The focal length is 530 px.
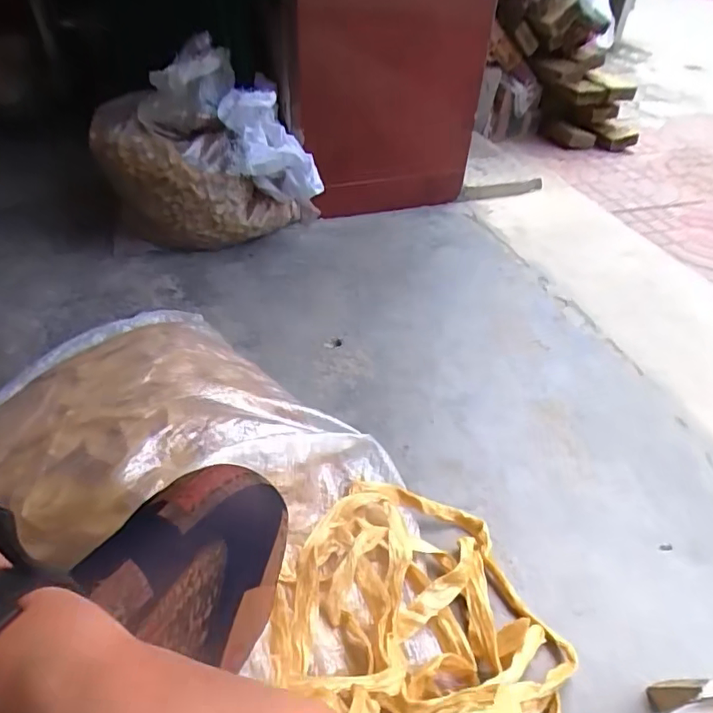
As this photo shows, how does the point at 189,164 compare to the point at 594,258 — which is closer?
the point at 189,164

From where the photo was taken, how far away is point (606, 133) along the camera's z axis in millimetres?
2167

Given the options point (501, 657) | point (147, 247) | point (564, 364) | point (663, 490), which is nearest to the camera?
point (501, 657)

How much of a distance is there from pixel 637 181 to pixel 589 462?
1.465 m

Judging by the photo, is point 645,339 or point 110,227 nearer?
point 645,339

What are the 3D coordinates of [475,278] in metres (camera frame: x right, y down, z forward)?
(0.283, -0.185, 1.264)

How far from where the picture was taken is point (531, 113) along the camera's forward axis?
2.312 meters

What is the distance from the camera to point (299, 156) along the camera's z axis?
4.156 ft

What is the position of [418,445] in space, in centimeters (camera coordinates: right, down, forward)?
(10.7, 15.3, 91.5)

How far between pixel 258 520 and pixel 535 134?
91.85 inches

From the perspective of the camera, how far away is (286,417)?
2.686ft

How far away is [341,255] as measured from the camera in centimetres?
139.1

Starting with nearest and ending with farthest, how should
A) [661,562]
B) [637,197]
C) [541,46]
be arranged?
1. [661,562]
2. [637,197]
3. [541,46]

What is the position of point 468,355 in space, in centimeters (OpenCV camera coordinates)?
(23.2, -0.2, 110.4)

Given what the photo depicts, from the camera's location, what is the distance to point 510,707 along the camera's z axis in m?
0.463

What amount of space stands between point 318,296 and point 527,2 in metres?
1.433

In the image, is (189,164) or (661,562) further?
(189,164)

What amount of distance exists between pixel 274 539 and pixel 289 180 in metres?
1.080

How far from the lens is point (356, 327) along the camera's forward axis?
119.7cm

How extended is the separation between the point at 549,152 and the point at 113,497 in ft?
6.566

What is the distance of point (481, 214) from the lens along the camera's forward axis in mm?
1636

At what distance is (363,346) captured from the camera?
1.130 metres

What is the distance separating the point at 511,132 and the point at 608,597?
6.981 feet
